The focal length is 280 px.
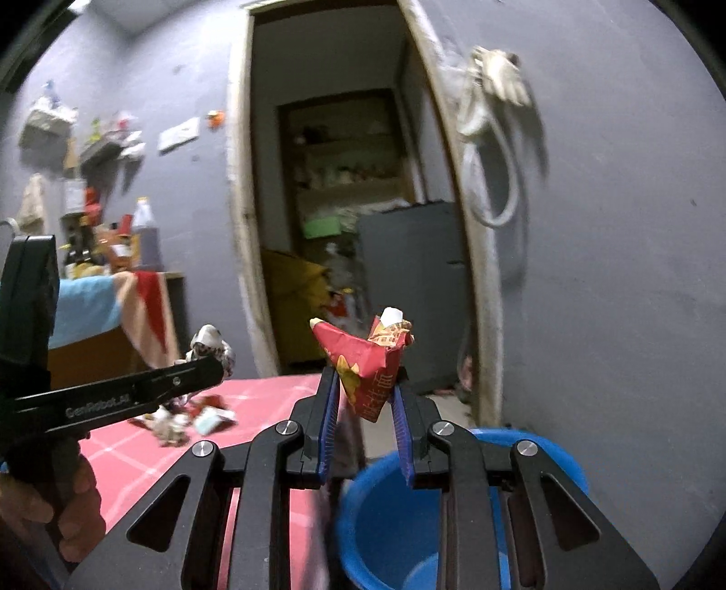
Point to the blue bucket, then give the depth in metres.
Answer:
(395, 513), 0.311 metres

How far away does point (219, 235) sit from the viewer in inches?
29.96

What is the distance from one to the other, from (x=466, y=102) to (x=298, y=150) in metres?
1.674

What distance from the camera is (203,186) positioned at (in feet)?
2.418

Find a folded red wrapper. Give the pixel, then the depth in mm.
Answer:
(368, 363), 106 mm

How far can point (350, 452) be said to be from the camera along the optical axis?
1.509ft

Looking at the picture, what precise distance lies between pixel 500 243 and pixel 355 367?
2.630 ft

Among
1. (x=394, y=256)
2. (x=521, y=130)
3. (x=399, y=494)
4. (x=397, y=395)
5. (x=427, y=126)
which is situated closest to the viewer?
(x=397, y=395)

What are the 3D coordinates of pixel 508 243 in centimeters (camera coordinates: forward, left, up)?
(75.2, -45.1, 18.2)

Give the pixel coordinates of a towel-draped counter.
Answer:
[114, 308]

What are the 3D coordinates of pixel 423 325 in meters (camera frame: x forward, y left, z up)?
(1.179, -0.270, -0.098)

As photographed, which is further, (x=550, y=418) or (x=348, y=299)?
(x=348, y=299)

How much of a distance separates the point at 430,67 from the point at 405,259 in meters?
0.794

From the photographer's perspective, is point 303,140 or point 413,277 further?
point 303,140

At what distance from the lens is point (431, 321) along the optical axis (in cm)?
117.8

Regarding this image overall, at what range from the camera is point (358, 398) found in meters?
0.110

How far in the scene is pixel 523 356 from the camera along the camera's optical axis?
80.2 centimetres

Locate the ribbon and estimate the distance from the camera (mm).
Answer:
[211, 350], 158 mm

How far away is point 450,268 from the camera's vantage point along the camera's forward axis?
1159 mm

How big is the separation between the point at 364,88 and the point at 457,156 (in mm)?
1686

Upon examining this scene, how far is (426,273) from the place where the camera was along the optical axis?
3.785ft
